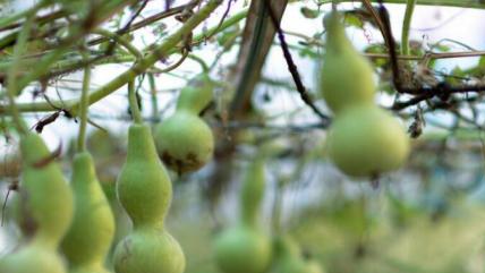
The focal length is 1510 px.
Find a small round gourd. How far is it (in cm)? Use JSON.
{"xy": [246, 235], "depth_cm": 195.4}
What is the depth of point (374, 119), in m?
1.092
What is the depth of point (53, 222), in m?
1.097
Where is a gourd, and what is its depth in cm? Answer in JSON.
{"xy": [87, 261], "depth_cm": 120.7}
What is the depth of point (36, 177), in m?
1.095
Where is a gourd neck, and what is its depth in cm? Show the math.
Pixel: (253, 193)
Edges: (248, 224), (256, 160)
Span in pixels = √((256 − 248)² + (224 − 160)²) = 64 px
Physical span ≈ 8.6 cm
Depth = focal length × physical span / span in pixels = 1510 × 8.6 / 64 = 202.9 cm
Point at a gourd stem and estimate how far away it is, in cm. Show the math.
Pixel: (16, 68)
Edges: (17, 130), (35, 6)
Span in pixels = √((35 − 17)² + (130 − 6)²) = 125 px
Physical span ≈ 9.4 cm
Depth = focal length × physical span / span in pixels = 1510 × 9.4 / 125 = 113.6 cm
